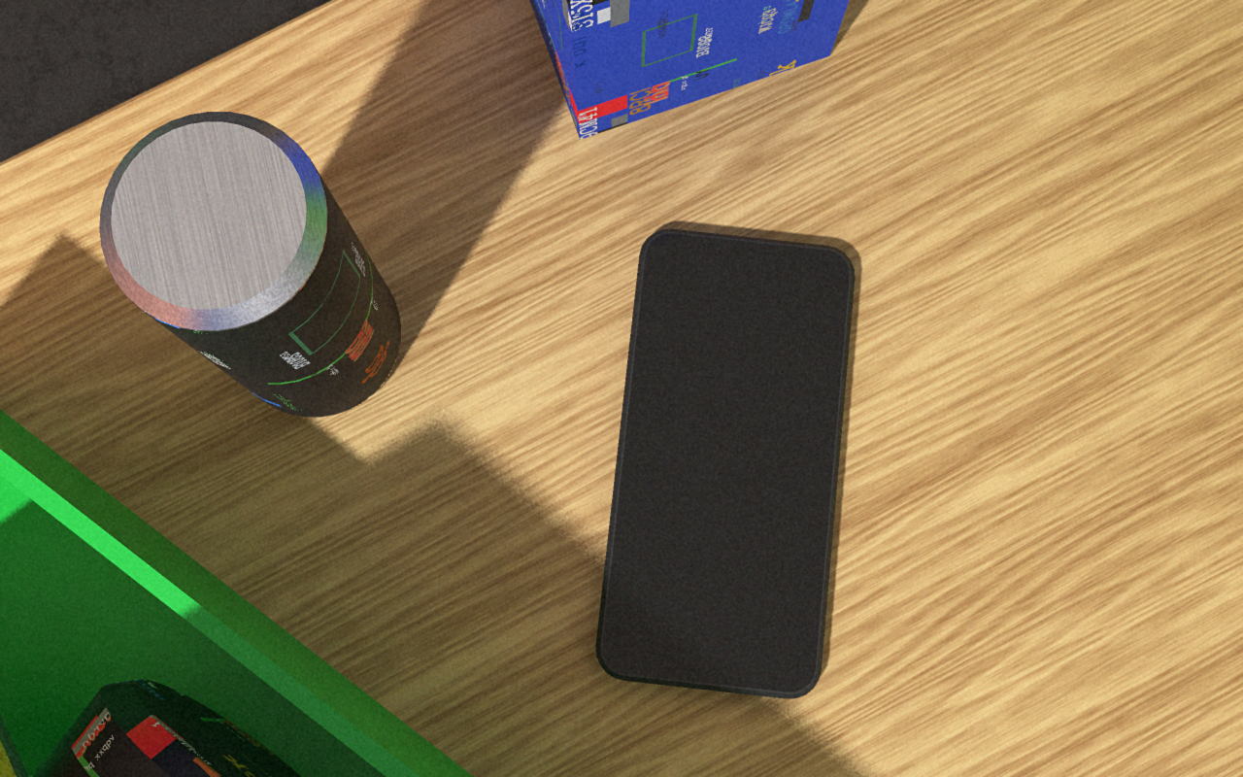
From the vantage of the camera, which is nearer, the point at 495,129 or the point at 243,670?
the point at 243,670

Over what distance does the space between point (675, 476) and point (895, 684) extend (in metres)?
0.092

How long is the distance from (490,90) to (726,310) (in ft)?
0.350

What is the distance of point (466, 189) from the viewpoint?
497 millimetres

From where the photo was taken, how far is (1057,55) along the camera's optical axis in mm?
506

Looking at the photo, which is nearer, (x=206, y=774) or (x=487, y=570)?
(x=206, y=774)

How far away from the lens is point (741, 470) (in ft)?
1.552

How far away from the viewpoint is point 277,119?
50.1cm

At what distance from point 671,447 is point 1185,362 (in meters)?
0.165

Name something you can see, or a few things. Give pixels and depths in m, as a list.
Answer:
- phone (727, 465): 0.473 m

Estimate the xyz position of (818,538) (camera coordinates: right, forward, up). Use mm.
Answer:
(60, 470, -45)

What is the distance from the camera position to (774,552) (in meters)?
0.469

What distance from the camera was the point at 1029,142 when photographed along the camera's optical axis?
0.501 meters

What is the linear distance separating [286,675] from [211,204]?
0.123m

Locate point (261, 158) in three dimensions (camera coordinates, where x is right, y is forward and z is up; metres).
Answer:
(-0.083, 0.359, 0.053)

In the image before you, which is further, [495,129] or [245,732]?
[495,129]

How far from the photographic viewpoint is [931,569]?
1.562 ft

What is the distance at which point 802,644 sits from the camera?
0.464m
